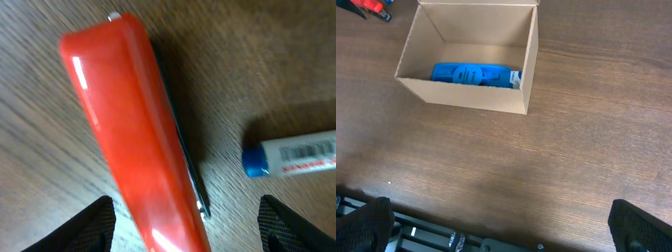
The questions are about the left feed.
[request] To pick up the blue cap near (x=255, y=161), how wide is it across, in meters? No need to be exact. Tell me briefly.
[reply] The physical width of the blue cap near (x=255, y=161) comes out to 0.01 m.
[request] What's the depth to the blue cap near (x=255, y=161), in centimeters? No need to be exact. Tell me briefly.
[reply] The distance from the camera to the blue cap near (x=255, y=161) is 9 cm.
